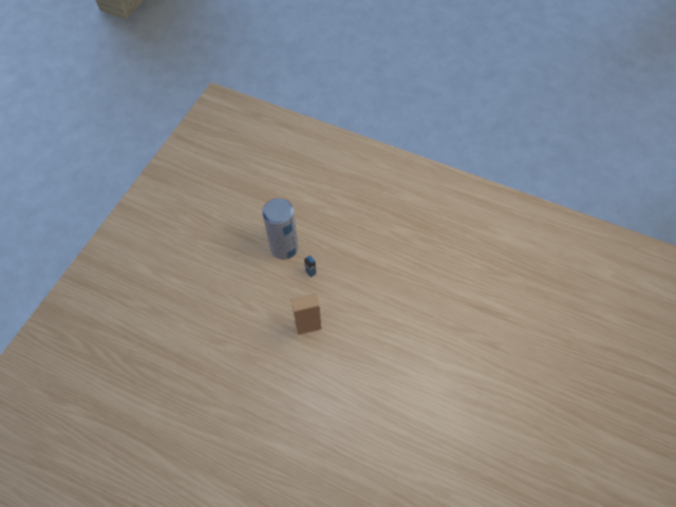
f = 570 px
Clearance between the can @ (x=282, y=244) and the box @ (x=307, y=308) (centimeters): 12.6
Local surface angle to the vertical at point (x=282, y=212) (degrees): 89
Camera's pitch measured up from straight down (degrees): 29
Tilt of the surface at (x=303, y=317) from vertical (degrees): 0
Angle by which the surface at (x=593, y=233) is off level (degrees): 0
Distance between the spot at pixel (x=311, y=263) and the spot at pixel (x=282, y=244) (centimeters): 6.2
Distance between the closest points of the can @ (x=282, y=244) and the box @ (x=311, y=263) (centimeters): 3.8
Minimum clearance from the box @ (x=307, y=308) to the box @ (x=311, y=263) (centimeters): 8.0
